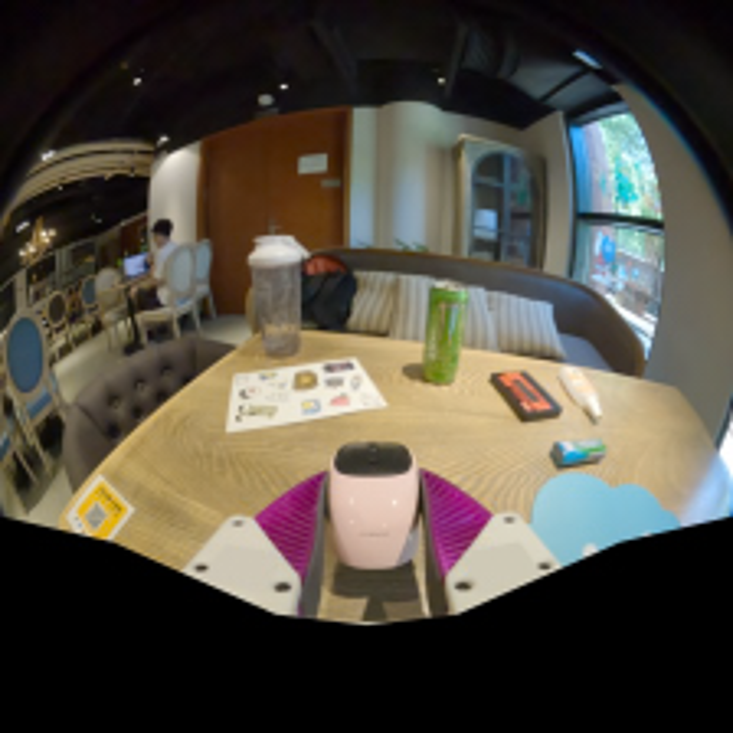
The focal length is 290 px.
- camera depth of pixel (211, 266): 10 feet
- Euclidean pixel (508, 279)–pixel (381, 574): 5 feet
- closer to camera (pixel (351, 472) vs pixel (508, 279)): Pixel (351, 472)
